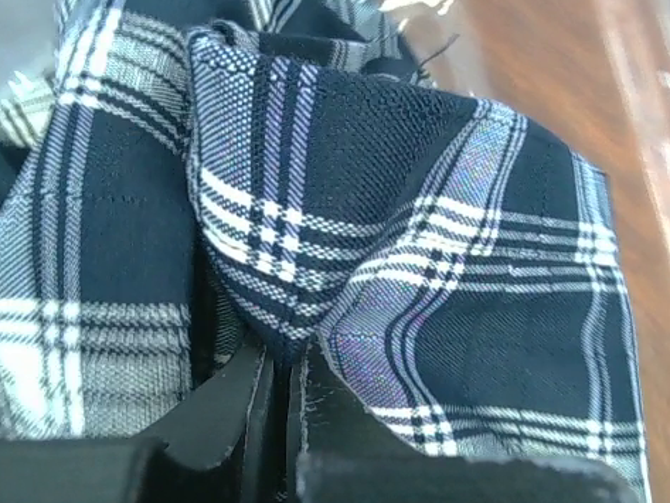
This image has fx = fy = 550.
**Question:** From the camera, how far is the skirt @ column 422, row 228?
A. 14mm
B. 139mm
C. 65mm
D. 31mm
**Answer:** B

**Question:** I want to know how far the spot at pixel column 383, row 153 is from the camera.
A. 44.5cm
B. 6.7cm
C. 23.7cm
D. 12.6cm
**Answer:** D

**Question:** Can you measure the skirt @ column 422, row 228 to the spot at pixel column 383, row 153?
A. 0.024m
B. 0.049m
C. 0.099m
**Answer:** A

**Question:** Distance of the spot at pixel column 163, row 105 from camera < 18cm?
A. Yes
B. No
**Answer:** A

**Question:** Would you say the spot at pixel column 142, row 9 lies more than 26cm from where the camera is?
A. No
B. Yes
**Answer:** A

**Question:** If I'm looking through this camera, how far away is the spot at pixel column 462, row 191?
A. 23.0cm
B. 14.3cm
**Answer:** B

